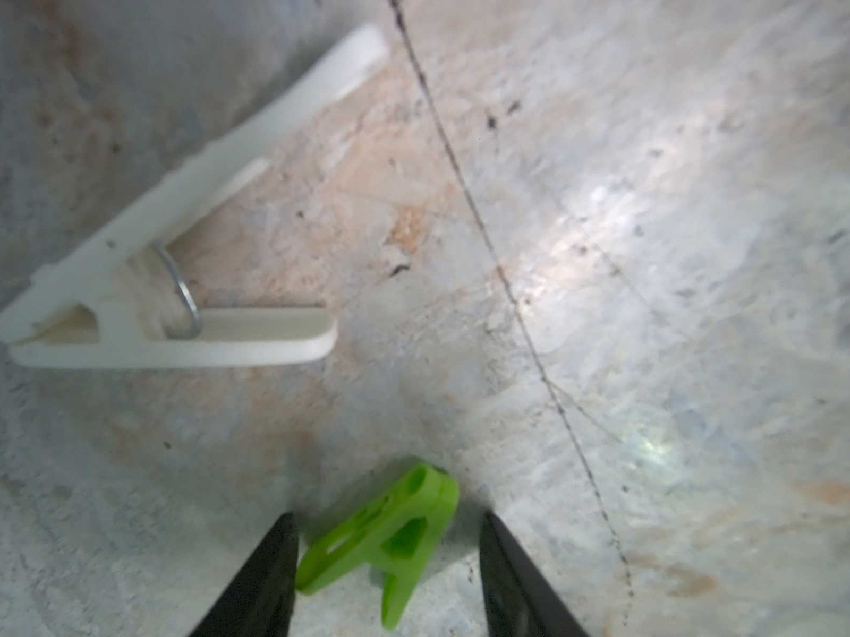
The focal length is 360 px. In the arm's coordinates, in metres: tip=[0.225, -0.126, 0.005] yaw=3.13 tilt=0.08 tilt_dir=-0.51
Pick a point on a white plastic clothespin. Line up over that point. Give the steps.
White plastic clothespin: pixel (50, 321)
Where the gripper would land: (381, 527)
Error right in the image ~ -0.056 m
Error up in the image ~ 0.060 m
Image right, in the arm's axes = (cos(yaw), sin(yaw)) = (cos(3.13), sin(3.13)) = (-1.000, 0.012)
Image up, in the arm's axes = (-sin(yaw), cos(yaw)) = (-0.012, -1.000)
Move = error right * image right + error up * image up = -0.056 * (-1.000, 0.012) + 0.060 * (-0.012, -1.000) = (0.055, -0.061) m
Goal = tip + move = (0.225, -0.126) + (0.055, -0.061) = (0.280, -0.187) m
Length of the move = sqrt(0.055**2 + (-0.061)**2) = 0.082 m
Lined up before moving (within 0.02 m)? 0.082 >= 0.02, so no
